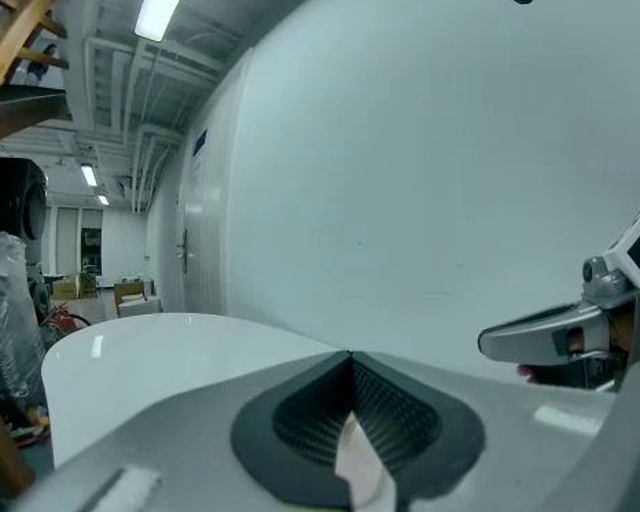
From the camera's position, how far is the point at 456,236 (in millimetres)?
294

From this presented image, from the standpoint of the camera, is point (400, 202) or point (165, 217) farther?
point (165, 217)

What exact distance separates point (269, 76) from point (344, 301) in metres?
0.903

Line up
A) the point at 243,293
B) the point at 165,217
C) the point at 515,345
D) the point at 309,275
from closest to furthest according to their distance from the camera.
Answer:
1. the point at 515,345
2. the point at 309,275
3. the point at 243,293
4. the point at 165,217

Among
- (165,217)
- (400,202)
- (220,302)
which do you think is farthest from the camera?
(165,217)

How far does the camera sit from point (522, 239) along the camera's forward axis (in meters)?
0.223

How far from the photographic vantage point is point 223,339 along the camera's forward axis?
0.519 metres

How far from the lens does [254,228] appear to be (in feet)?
2.302

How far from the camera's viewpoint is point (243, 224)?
2.481 ft

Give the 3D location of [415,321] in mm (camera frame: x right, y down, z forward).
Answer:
(172, 122, 345)

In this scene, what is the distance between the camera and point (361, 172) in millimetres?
414

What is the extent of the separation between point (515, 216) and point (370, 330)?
0.340m

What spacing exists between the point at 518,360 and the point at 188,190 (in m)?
1.789

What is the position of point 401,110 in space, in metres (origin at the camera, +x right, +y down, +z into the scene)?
(0.158, -0.297, 0.345)

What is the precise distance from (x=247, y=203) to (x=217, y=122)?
746 mm

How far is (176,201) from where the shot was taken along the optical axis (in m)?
1.669

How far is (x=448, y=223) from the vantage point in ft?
0.991

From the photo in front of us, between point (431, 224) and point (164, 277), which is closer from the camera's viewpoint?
point (431, 224)

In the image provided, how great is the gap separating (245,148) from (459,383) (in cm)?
98.3

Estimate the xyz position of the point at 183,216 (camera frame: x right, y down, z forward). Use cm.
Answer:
(-105.2, -29.6, 146.1)

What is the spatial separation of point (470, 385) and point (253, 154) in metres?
0.907

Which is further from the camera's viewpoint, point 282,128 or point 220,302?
point 220,302

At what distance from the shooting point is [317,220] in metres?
0.503
